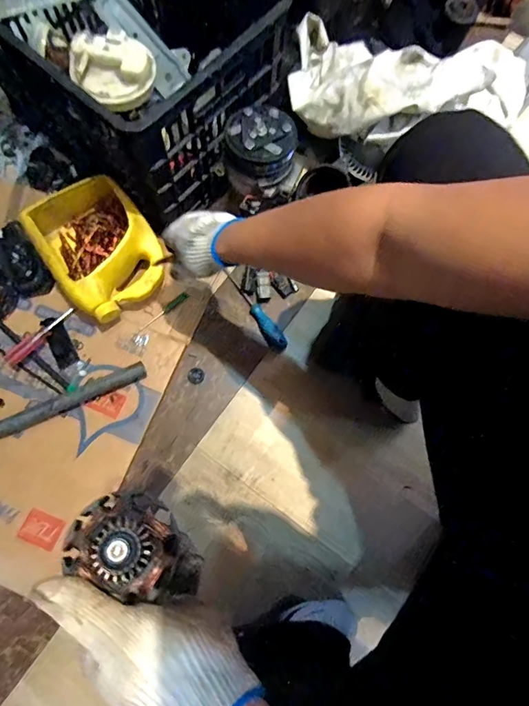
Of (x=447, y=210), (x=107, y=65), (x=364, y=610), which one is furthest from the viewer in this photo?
(x=364, y=610)

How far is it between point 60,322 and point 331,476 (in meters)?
0.553

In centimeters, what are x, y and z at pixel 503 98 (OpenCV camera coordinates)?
(44.9, -47.7, 76.5)

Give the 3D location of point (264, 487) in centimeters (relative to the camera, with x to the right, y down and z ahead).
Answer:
(0.1, 22.7, 69.2)

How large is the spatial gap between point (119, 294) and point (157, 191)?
182 mm

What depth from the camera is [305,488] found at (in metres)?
0.695

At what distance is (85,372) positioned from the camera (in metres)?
0.718

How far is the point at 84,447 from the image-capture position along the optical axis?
0.683m

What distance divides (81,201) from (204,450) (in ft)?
1.591

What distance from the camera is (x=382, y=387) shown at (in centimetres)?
65.7

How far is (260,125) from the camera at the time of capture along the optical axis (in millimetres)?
639

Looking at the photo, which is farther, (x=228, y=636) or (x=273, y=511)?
(x=273, y=511)

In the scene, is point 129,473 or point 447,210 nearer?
point 447,210

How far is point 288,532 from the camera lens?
26.52 inches

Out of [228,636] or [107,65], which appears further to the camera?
[107,65]

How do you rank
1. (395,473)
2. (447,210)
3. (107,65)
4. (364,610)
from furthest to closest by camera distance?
(395,473)
(364,610)
(107,65)
(447,210)

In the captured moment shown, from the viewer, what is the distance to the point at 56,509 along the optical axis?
664 millimetres

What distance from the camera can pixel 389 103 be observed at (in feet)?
2.183

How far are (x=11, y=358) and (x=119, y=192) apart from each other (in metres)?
0.352

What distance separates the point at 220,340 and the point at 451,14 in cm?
85.9

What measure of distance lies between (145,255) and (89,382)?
244 millimetres

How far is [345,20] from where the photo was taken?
792 mm

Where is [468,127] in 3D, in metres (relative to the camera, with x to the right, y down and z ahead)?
(0.184, -0.203, 0.368)
